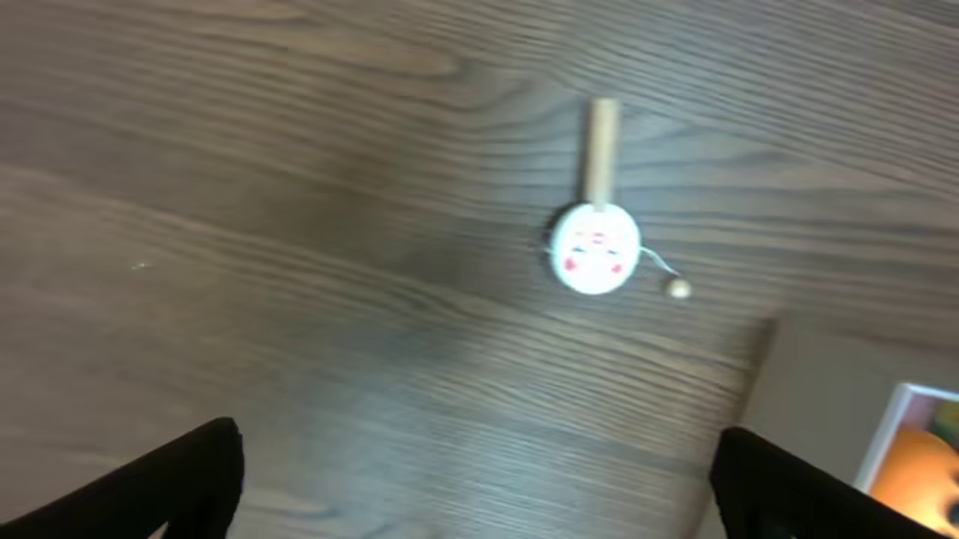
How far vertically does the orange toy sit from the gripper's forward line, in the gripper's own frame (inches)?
Down by 5.1in.
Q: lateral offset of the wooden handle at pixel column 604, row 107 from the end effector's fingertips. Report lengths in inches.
Right by 2.6in.
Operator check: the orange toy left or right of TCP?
Right.
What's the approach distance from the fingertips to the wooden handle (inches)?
8.0in.
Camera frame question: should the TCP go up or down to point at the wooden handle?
Up.
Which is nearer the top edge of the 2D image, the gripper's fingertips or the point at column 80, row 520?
The gripper's fingertips.
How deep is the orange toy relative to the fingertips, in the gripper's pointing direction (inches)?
3.9in.
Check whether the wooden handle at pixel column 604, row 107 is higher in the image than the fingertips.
Yes.
